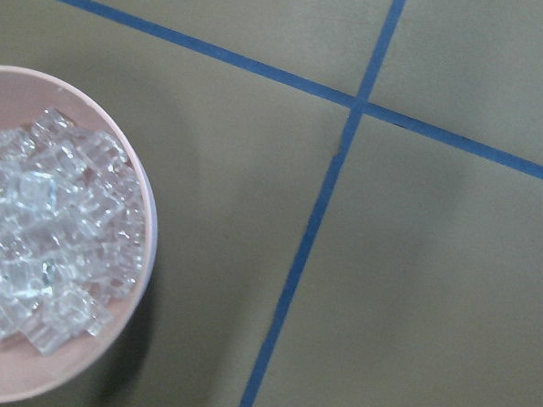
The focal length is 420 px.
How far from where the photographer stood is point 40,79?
25.7 cm

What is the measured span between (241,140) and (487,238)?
21.1 centimetres

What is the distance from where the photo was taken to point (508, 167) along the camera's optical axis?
33.8 centimetres

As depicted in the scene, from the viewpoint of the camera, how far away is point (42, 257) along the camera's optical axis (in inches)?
11.28

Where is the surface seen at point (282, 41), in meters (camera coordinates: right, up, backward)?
(0.009, 0.135, -0.350)

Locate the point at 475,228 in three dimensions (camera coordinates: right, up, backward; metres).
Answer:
(0.161, -0.019, -0.336)

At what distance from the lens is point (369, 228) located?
339 mm

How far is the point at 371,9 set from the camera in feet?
1.144

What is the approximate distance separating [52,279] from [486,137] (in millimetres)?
343

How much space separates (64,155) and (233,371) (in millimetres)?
208

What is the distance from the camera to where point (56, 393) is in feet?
1.110

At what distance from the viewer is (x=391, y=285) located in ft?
1.101

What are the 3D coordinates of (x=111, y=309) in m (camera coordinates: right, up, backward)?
(-0.115, -0.076, -0.301)

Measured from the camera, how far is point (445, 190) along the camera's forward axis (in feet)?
1.109

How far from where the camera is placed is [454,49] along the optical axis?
344 mm

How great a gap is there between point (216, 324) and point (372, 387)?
13.2 centimetres

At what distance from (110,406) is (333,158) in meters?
0.268

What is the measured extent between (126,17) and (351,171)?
23.0 centimetres
